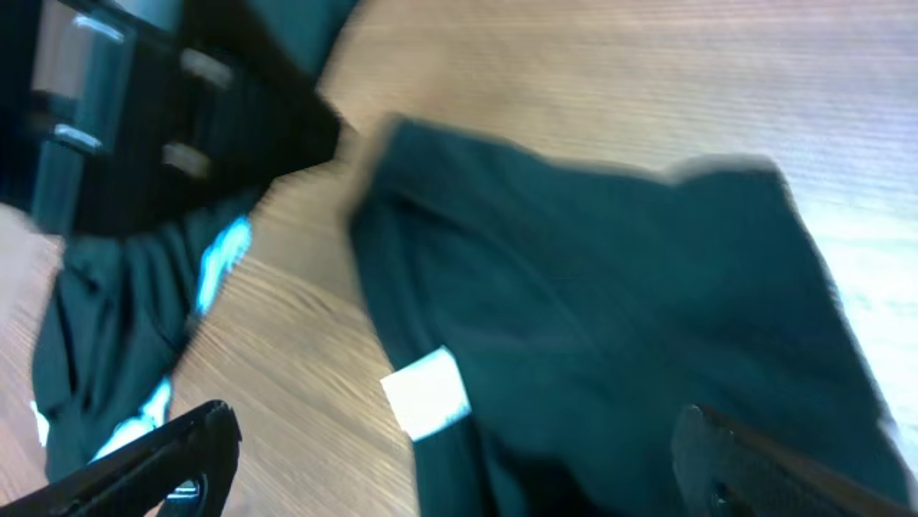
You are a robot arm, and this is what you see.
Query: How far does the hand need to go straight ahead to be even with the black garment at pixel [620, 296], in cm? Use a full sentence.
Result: The axial distance from the jaws to the black garment at pixel [620, 296] is 14.0 cm.
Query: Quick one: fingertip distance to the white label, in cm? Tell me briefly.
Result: Distance from the fingertips to the white label: 19.0 cm.
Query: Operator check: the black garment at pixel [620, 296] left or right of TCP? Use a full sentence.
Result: Aligning the TCP with the black garment at pixel [620, 296] requires a shift to the right.
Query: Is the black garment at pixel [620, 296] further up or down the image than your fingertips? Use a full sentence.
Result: In the image, the black garment at pixel [620, 296] appears further up.
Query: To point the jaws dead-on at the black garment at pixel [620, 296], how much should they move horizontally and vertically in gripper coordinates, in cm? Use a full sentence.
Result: The sideways and vertical offset from the gripper's axis to the black garment at pixel [620, 296] is 8.5 cm right and 4.8 cm down.
